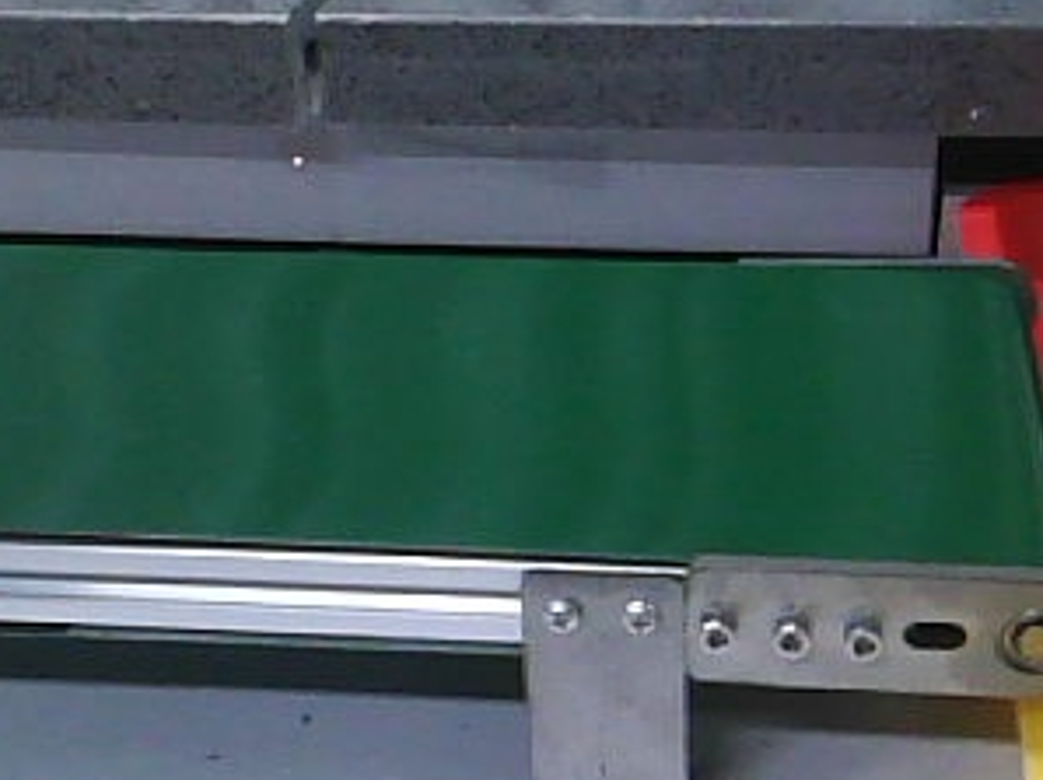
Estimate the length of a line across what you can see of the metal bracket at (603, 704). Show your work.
Physical size ≈ 3.3 cm
Edges: (530, 704), (687, 704)
Apparent size = 687 - 530 = 157 px
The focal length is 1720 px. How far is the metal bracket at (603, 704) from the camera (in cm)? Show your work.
Distance from the camera = focal length * physical size / apparent size = 1720 * 3.3 / 157 = 36.2 cm
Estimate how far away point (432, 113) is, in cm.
61.1
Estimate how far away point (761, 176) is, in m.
0.624
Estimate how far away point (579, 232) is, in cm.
64.6
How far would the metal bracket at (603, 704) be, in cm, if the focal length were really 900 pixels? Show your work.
Distance from the camera = focal length * physical size / apparent size = 900 * 3.3 / 157 = 18.9 cm
